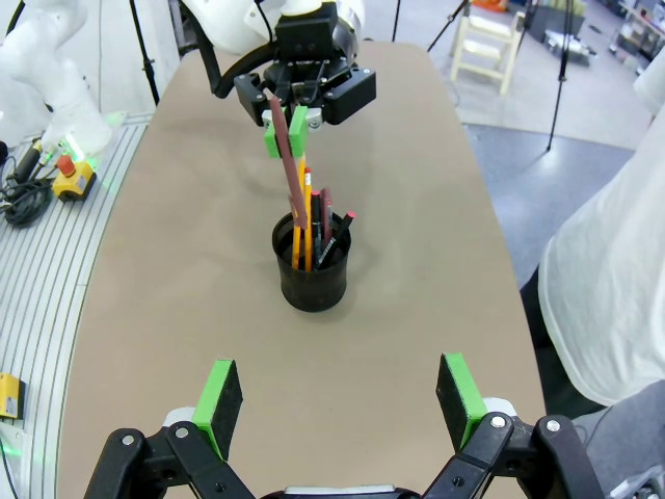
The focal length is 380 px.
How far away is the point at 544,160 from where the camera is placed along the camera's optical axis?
204.6 centimetres

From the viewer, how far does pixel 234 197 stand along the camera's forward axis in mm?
550

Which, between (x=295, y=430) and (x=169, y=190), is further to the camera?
(x=169, y=190)

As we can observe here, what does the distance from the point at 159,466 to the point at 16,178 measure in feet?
3.377

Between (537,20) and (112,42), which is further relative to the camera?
(537,20)

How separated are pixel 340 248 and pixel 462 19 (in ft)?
8.026

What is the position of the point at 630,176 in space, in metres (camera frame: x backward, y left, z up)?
(-0.398, -0.414, 0.115)

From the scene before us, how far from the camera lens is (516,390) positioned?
401 mm

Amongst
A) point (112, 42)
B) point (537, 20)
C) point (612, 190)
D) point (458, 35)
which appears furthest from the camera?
point (537, 20)

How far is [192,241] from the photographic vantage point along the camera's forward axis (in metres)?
0.505

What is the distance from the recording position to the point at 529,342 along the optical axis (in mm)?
434

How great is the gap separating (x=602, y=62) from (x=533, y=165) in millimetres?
2744

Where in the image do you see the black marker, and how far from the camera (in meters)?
(338, 235), 0.407 meters

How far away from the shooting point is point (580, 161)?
2.073 metres

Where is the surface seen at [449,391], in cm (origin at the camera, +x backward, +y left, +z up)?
(-11.8, -4.0, -4.4)

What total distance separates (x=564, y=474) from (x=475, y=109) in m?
2.615

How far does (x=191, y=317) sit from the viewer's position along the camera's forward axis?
44.5 centimetres

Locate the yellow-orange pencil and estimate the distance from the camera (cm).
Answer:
(296,248), 40.9 cm

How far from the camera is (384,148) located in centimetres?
61.4
